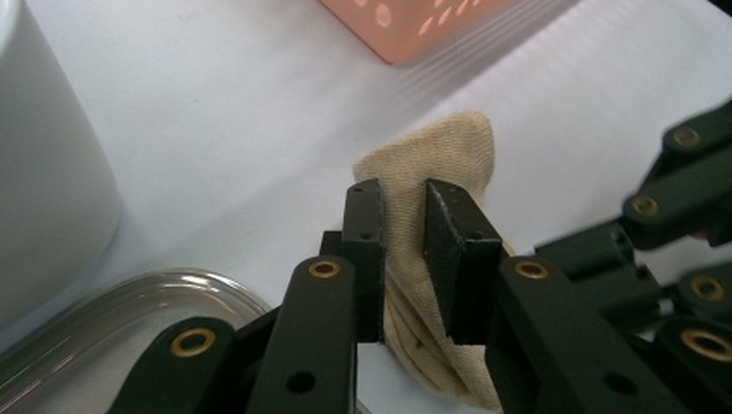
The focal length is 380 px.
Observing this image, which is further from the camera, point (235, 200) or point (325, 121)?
point (325, 121)

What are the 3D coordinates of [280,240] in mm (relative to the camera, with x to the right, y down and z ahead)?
(-30, 12, 133)

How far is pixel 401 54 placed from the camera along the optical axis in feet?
0.58

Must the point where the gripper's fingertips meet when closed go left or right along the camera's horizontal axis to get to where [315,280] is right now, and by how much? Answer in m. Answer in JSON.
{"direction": "left", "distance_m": 0.019}

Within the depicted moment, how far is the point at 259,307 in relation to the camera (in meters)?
0.12

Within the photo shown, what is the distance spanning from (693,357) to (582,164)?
16.1 cm

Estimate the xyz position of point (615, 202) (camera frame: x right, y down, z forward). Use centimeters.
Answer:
(12.6, -0.2, 18.7)

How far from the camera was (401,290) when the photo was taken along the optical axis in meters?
0.11

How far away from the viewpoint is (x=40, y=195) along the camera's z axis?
0.08m

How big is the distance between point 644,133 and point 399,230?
20.1 centimetres

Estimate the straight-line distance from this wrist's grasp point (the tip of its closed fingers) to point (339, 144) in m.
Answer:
0.06

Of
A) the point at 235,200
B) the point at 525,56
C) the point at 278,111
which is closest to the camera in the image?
the point at 235,200

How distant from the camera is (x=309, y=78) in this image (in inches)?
6.63

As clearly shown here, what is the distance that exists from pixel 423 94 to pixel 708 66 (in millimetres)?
247

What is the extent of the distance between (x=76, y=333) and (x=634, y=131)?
275 mm

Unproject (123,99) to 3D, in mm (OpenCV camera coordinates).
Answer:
(-91, -40, 140)

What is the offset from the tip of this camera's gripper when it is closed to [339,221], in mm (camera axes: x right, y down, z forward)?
(-20, -1, 30)

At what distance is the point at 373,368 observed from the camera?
0.12 meters

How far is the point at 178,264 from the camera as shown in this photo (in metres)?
0.12

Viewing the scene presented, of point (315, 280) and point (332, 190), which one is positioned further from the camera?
point (332, 190)

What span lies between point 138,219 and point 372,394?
0.10 meters

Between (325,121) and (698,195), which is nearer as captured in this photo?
(698,195)

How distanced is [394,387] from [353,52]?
148mm

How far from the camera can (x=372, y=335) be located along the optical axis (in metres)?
0.08

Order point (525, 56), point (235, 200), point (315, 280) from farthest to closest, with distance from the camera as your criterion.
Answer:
point (525, 56), point (235, 200), point (315, 280)

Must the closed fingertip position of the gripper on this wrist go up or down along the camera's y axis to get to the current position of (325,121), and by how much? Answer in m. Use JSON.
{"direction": "up", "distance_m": 0.043}

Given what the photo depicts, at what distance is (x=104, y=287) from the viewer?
0.11 metres
